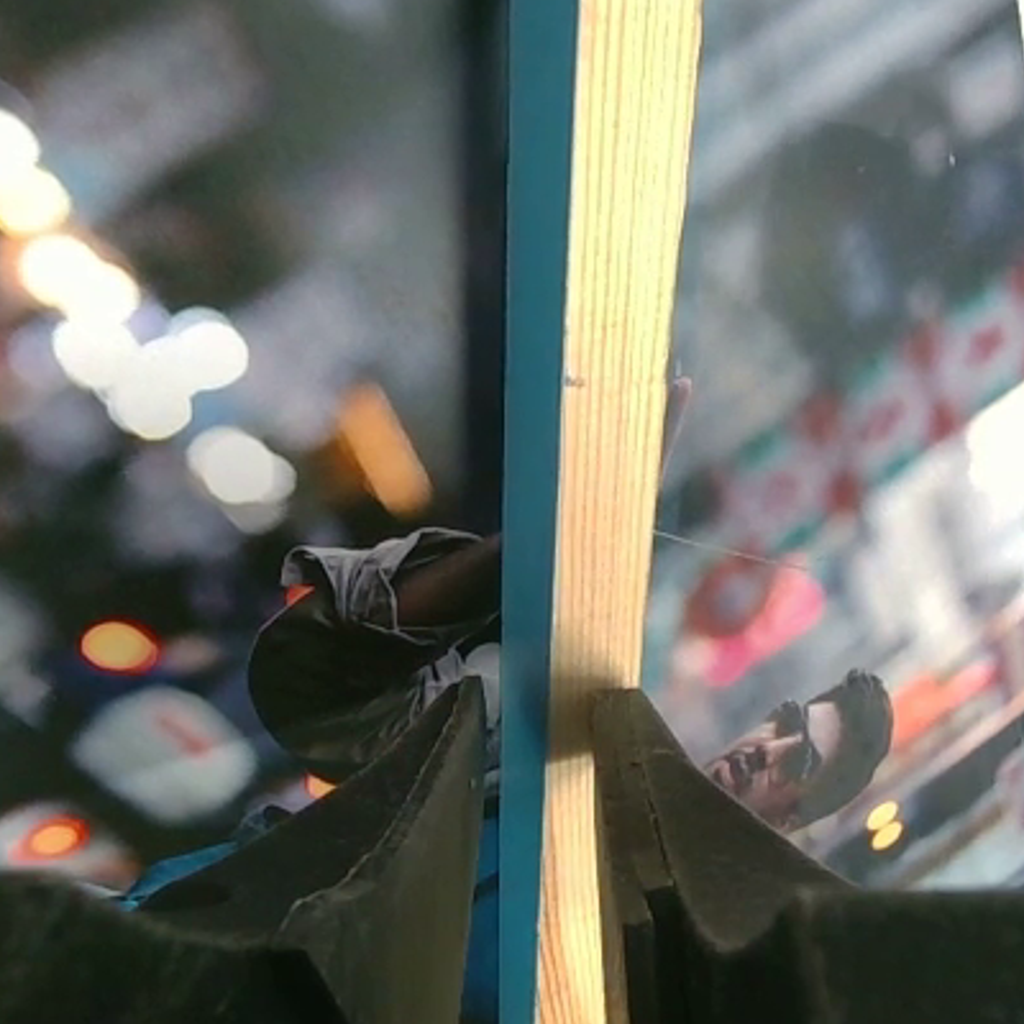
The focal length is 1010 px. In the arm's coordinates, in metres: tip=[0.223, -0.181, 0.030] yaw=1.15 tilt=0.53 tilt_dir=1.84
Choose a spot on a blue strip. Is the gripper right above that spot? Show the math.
Blue strip: pixel (544, 11)
Where the gripper would land: (534, 696)
Offset right in the image ≈ 0.007 m
Offset up in the image ≈ 0.091 m
Image right, in the arm's axes = (cos(yaw), sin(yaw)) = (cos(1.15), sin(1.15)) = (0.408, 0.913)
Image up, in the arm's axes = (-sin(yaw), cos(yaw)) = (-0.913, 0.408)
Move = offset right · image right + offset up · image up = 0.007 · (0.408, 0.913) + 0.091 · (-0.913, 0.408) = (-0.080, 0.044) m
Goal = tip + move = (0.223, -0.181) + (-0.080, 0.044) = (0.143, -0.137) m
Distance to move = √((-0.080)² + 0.044²) = 0.091 m
Lined up (within 0.02 m)? 0.091 ≥ 0.02, so no
